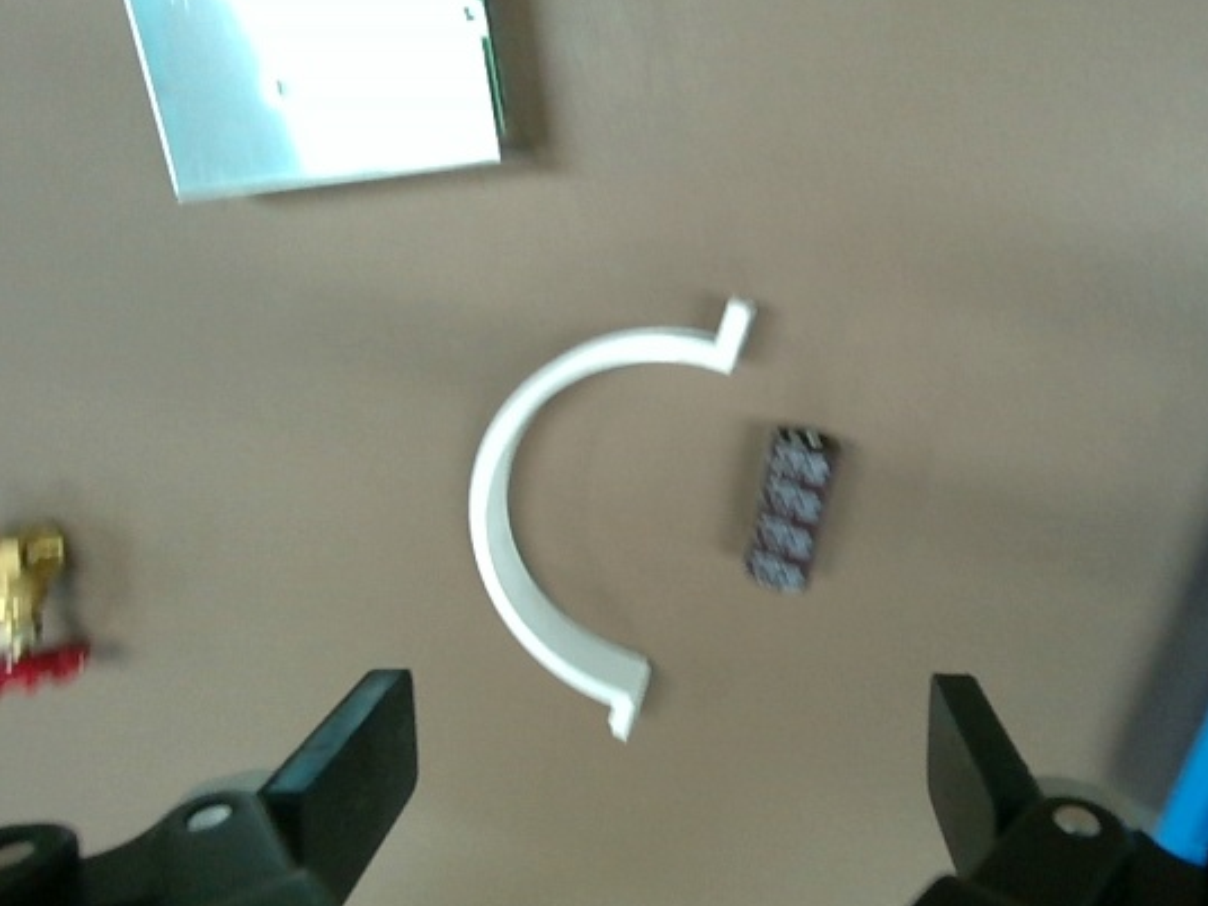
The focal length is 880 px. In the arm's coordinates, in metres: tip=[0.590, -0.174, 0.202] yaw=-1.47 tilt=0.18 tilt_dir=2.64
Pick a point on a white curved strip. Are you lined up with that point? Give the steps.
White curved strip: at (607, 672)
Where the gripper would land: (751, 422)
Error right in the image ~ -0.065 m
Error up in the image ~ -0.112 m
Image right, in the arm's axes = (cos(yaw), sin(yaw)) = (cos(-1.47), sin(-1.47)) = (0.101, -0.995)
Image up, in the arm's axes = (-sin(yaw), cos(yaw)) = (0.995, 0.101)
Move = error right * image right + error up * image up = -0.065 * (0.101, -0.995) + (-0.112) * (0.995, 0.101) = (-0.118, 0.053) m
New position = tip + move = (0.590, -0.174) + (-0.118, 0.053) = (0.472, -0.121) m
Distance to move = sqrt((-0.118)**2 + 0.053**2) = 0.129 m
Lined up (within 0.02 m)? 0.129 >= 0.02, so no
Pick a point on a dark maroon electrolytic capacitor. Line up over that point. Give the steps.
Dark maroon electrolytic capacitor: at (801, 465)
Where the gripper would land: (751, 422)
Error right in the image ~ 0.020 m
Error up in the image ~ -0.009 m
Image right, in the arm's axes = (cos(yaw), sin(yaw)) = (cos(-1.47), sin(-1.47)) = (0.101, -0.995)
Image up, in the arm's axes = (-sin(yaw), cos(yaw)) = (0.995, 0.101)
Move = error right * image right + error up * image up = 0.020 * (0.101, -0.995) + (-0.009) * (0.995, 0.101) = (-0.007, -0.021) m
New position = tip + move = (0.590, -0.174) + (-0.007, -0.021) = (0.583, -0.195) m
Distance to move = sqrt((-0.007)**2 + (-0.021)**2) = 0.022 m
Lined up before the move (within 0.02 m)? 0.022 >= 0.02, so no
